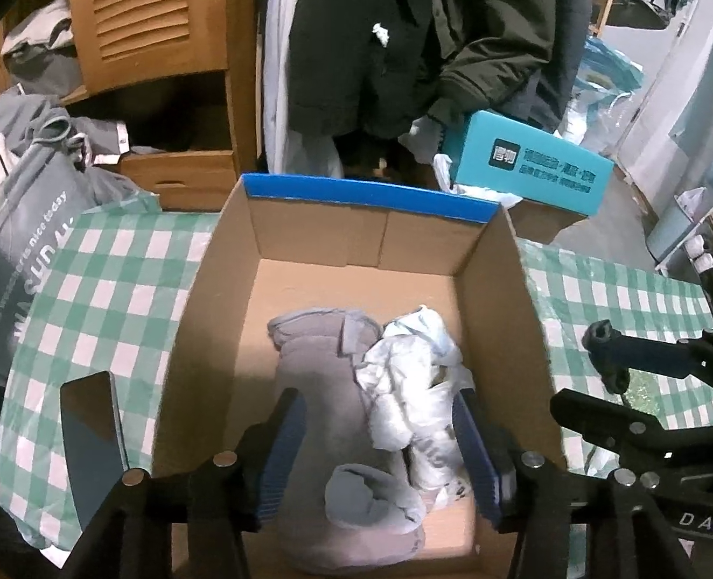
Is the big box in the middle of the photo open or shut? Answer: Open at the top
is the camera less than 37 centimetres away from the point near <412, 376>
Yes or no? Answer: yes
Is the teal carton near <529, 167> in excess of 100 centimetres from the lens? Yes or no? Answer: no
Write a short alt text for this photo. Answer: A robot gripper reaches toward a box holding soft grey and white cloth-like items on a checked tablecloth.
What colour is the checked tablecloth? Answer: The tablecloth is green and white.
